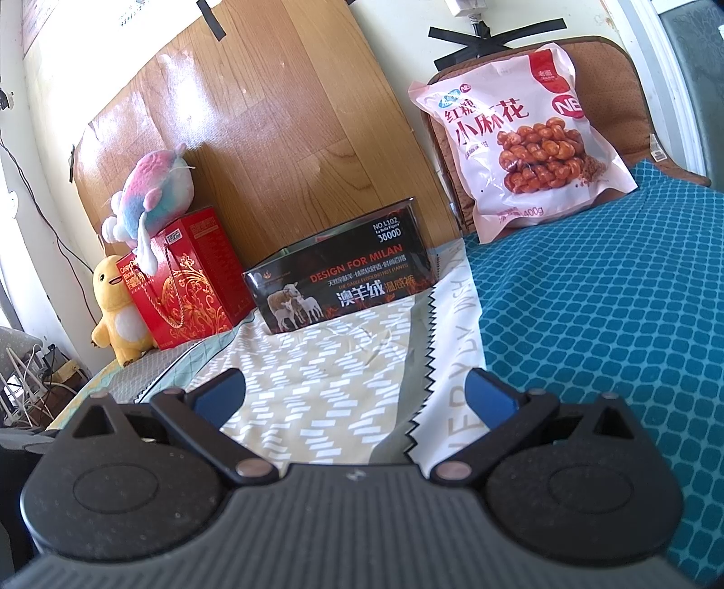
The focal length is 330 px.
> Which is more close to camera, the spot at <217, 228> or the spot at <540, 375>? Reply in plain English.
Measured from the camera, the closer of the spot at <217, 228> and the spot at <540, 375> is the spot at <540, 375>.
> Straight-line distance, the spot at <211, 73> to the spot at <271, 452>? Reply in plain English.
The estimated distance from the spot at <271, 452> to the spot at <211, 73> is 57.2 centimeters.
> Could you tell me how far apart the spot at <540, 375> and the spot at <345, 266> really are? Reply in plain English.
The direct distance between the spot at <540, 375> and the spot at <345, 266> works out to 22.4 centimeters.
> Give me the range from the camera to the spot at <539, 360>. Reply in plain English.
In this image, the depth of the spot at <539, 360> is roughly 16.5 centimeters.
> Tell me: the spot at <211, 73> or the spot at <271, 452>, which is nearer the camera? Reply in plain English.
Checking the spot at <211, 73> against the spot at <271, 452>, the one with less depth is the spot at <271, 452>.
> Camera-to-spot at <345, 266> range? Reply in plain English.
From the viewpoint of this photo, the spot at <345, 266> is 33.9 centimeters away.
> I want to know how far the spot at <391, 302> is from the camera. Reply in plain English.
From the lens, the spot at <391, 302> is about 34.1 centimeters away.
